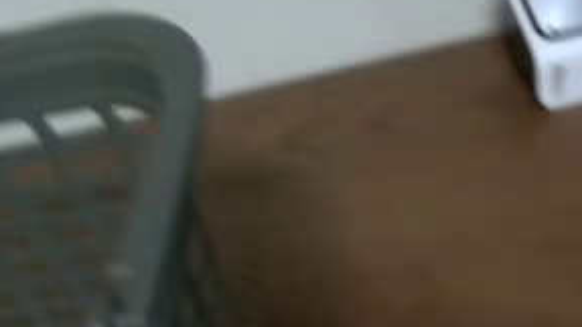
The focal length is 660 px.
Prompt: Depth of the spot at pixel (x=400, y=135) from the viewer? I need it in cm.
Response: 60.5cm

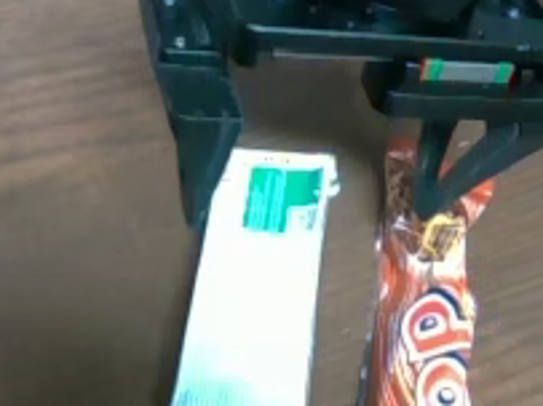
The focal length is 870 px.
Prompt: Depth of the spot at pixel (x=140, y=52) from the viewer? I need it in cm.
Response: 44.6cm

